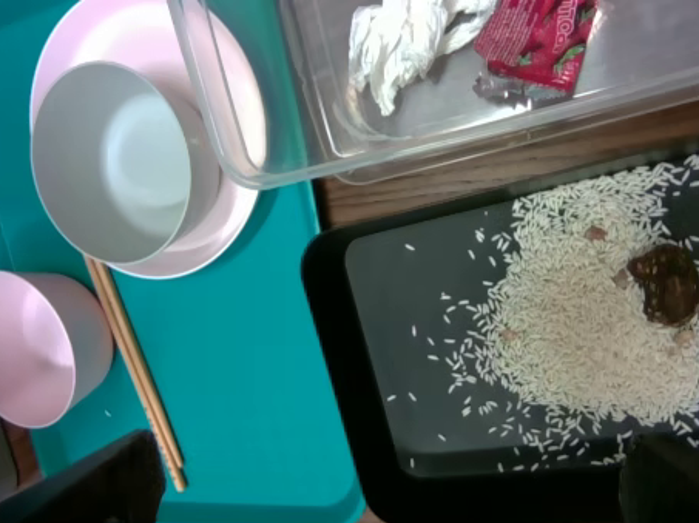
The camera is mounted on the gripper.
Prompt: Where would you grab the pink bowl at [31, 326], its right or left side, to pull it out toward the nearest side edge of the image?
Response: left

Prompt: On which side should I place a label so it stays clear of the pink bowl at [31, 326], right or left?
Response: right

